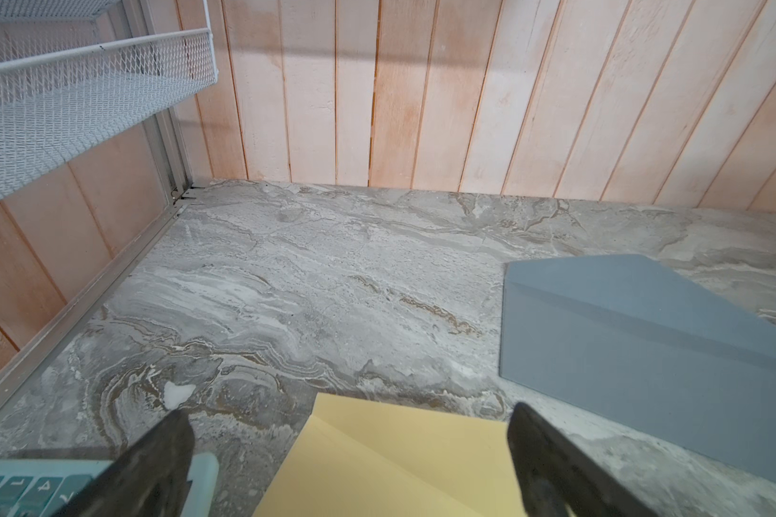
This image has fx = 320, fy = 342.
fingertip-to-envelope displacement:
1.5 cm to the right; 10.5 cm down; 5.1 cm forward.
